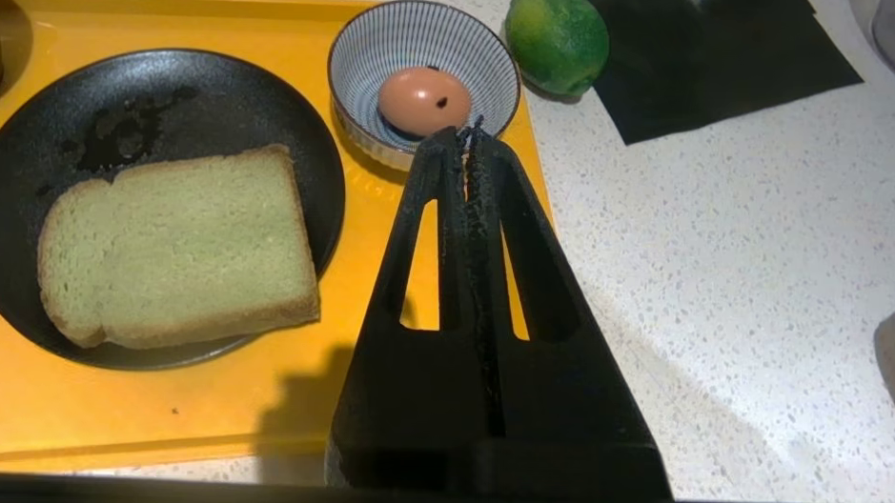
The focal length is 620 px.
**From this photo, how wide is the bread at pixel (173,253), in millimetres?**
135 millimetres

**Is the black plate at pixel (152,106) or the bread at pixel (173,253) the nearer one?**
The bread

